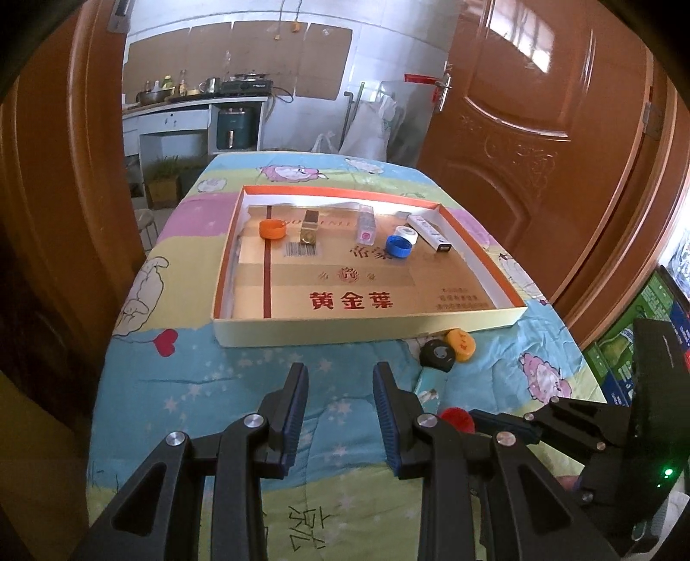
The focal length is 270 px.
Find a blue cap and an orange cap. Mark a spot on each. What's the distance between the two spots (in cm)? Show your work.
Blue cap: pixel (399, 246), depth: about 30.7 cm
Orange cap: pixel (271, 228), depth: about 26.5 cm
Difference in the image plane: about 14.2 cm
Depth difference = 30.7 - 26.5 = 4.2 cm
Total distance = sqrt(difference in the image plane^2 + depth difference^2) = sqrt(14.2^2 + 4.2^2) = 14.8 cm
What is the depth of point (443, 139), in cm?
85.5
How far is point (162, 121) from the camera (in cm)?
102.7
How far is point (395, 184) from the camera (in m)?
0.51
